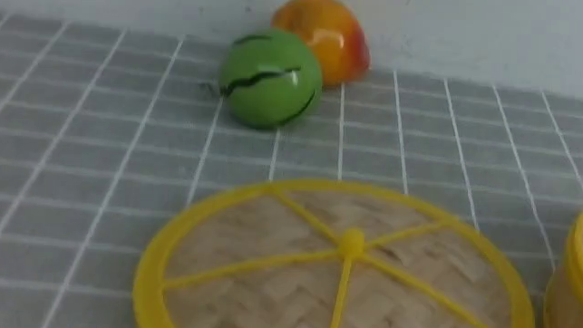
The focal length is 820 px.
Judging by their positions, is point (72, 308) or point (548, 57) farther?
point (548, 57)

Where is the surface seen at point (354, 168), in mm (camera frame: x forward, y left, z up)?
(604, -47, -3)

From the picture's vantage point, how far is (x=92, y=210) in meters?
0.527

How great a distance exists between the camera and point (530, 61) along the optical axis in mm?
746

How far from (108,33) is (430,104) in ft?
0.949

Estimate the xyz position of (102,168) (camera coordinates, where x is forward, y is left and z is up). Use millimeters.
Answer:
(568, 124, -3)

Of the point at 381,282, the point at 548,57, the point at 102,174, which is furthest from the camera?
the point at 548,57

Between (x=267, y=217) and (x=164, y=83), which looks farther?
(x=164, y=83)

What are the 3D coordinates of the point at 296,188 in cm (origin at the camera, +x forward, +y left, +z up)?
(52.6, -0.3, -1.5)

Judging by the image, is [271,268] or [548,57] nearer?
[271,268]

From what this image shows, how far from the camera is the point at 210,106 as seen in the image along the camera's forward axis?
66.0 centimetres

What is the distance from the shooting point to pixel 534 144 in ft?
2.191

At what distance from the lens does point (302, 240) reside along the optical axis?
0.470 meters

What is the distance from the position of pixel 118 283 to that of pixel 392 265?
0.499 feet

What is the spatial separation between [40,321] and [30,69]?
0.953 feet

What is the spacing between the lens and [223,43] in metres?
0.760

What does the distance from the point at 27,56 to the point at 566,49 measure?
464 mm

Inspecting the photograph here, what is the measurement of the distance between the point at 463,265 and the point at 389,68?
32.3cm

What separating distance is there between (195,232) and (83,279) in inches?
2.53

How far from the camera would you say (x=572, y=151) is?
2.174ft

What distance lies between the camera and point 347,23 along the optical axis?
68.8 centimetres

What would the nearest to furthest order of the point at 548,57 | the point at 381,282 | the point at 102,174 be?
the point at 381,282 → the point at 102,174 → the point at 548,57

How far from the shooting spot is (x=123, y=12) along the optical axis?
754mm
